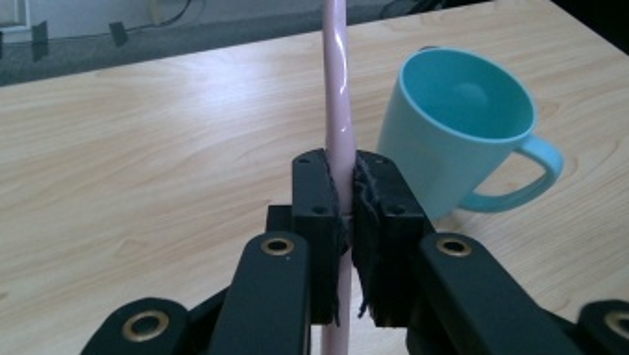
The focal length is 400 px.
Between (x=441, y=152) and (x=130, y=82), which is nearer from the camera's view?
(x=441, y=152)

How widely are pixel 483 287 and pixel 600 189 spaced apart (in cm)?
37.8

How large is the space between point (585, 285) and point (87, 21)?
1691 millimetres

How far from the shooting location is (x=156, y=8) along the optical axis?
1.485 meters

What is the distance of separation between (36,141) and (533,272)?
0.391m

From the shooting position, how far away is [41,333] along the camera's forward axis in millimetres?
223

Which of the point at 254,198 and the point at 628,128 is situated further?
the point at 628,128

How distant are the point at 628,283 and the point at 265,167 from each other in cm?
28.9

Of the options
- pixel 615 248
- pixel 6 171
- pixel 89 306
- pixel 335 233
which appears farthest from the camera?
pixel 615 248

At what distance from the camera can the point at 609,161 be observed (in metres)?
0.389

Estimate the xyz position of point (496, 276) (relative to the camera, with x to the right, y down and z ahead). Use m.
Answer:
(0.029, 0.016, 0.066)

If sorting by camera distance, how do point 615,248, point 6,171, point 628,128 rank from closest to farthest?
1. point 6,171
2. point 615,248
3. point 628,128

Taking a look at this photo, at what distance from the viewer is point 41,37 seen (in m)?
1.364

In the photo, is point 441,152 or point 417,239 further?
point 441,152

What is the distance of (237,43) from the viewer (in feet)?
4.958

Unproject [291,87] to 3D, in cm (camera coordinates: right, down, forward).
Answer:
(-2.3, -8.6, 38.7)

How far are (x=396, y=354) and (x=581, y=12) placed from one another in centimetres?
144.2

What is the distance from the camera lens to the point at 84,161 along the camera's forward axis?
298mm

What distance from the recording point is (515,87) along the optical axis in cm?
27.1

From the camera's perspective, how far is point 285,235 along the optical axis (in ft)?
0.249

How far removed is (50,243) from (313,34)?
32.8cm

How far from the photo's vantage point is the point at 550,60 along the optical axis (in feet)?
1.597

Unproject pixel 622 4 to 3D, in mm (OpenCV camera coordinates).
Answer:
(880, -495, 1176)
